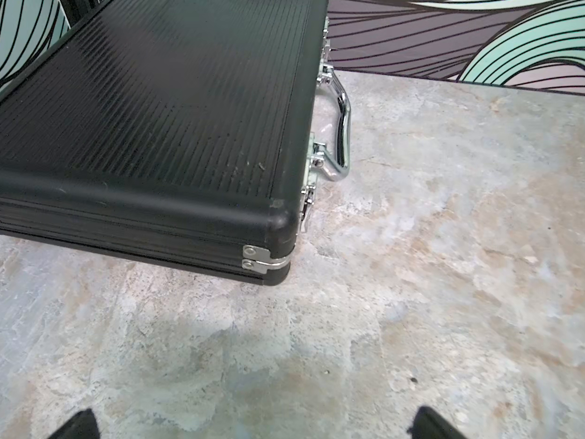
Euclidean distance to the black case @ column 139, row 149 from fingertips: 16 centimeters.
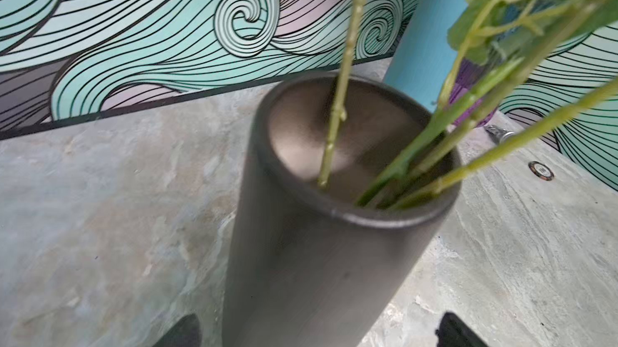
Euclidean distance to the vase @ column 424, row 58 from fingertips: 38 centimeters.
